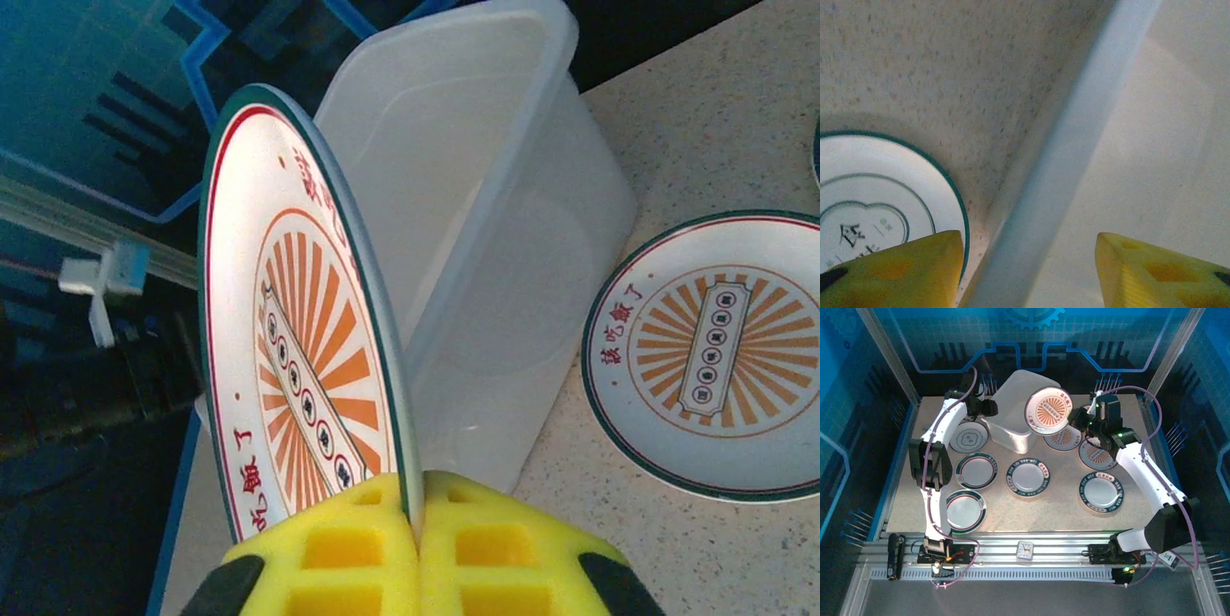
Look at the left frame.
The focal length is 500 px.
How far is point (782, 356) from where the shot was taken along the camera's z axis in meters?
0.29

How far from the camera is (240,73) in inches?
19.05

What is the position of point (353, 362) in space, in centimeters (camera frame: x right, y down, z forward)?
(-1.4, 1.2, 11.9)

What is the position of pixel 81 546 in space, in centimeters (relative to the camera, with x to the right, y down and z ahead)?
(-44.6, 31.4, 66.9)

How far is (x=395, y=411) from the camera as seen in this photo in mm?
75

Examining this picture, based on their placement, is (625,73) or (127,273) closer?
(127,273)

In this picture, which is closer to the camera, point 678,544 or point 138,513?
point 678,544

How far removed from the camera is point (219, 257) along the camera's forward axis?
0.640ft

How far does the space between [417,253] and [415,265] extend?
0.01 m

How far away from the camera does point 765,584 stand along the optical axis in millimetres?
266

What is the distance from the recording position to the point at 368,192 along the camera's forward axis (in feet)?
1.50

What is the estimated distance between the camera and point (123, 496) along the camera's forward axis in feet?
2.36

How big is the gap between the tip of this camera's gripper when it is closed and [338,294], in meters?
0.05

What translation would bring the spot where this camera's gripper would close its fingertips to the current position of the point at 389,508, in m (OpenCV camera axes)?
(-0.005, -0.005, -0.017)

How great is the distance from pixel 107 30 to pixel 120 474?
579 millimetres

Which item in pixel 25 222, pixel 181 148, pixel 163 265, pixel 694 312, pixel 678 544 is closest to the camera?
pixel 678 544

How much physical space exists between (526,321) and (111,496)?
0.68 m

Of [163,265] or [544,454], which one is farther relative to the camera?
[163,265]

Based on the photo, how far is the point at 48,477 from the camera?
0.66 meters

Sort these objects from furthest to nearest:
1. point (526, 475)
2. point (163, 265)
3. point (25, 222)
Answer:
1. point (163, 265)
2. point (25, 222)
3. point (526, 475)

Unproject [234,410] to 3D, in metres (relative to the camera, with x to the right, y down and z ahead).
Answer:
(-0.075, 0.041, 0.210)

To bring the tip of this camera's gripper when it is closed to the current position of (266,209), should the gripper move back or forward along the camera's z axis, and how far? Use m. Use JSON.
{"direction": "forward", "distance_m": 0.062}

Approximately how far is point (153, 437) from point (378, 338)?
81.1 cm

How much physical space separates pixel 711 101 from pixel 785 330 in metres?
0.19

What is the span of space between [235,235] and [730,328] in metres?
0.30

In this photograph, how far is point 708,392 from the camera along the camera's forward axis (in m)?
0.31

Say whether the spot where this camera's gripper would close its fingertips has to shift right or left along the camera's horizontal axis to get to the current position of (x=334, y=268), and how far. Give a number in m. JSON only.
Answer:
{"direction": "left", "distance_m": 0.020}
